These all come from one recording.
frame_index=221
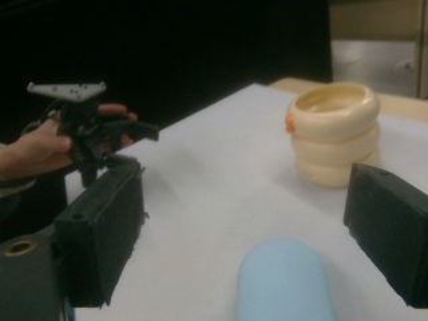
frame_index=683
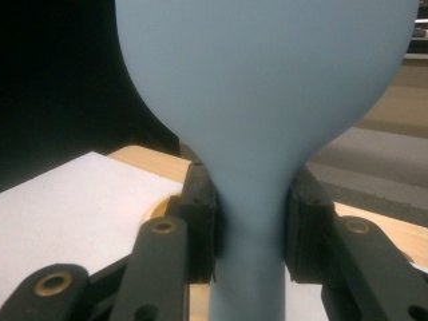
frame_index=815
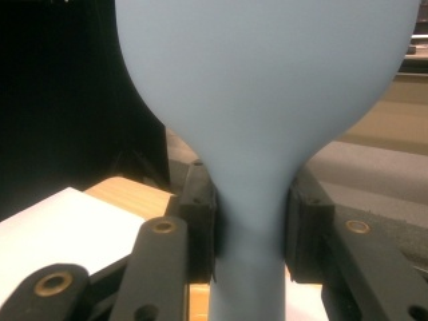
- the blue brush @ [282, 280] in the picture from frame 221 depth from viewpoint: 9.9 inches
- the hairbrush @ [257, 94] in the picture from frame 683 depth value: 2.6 inches
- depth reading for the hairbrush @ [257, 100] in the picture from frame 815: 2.6 inches
